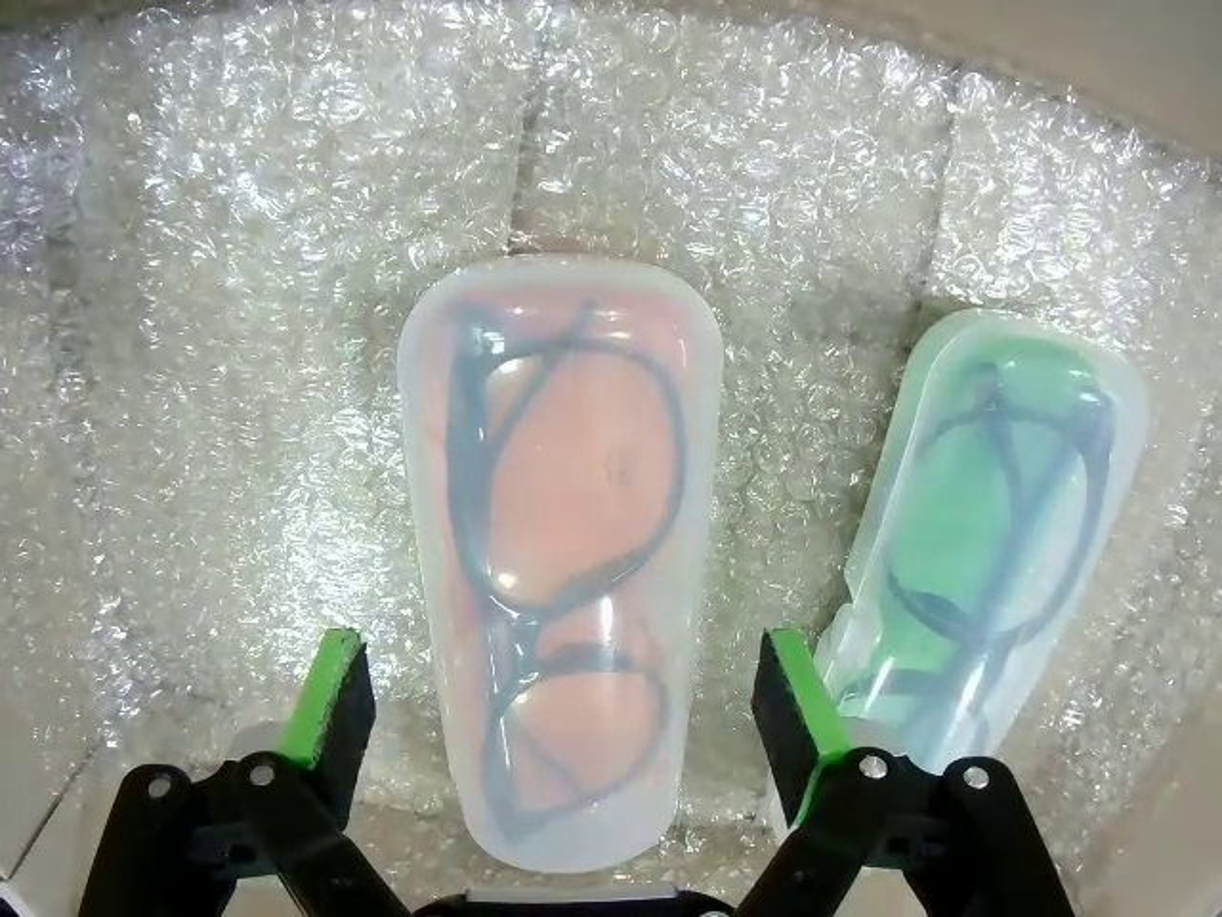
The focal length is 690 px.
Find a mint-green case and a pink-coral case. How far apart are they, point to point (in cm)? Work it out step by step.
Mint-green case: at (1003, 518), depth ~ 14.0 cm
Pink-coral case: at (558, 554), depth ~ 15.3 cm
Offset across the image ~ 10.1 cm
Depth offset = 15.3 - 14.0 = 1.3 cm
Distance = sqrt(offset across the image**2 + depth offset**2) = sqrt(10.1**2 + 1.3**2) = 10.2 cm
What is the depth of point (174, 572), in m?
0.165
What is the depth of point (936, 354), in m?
0.133
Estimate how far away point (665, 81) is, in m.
0.121
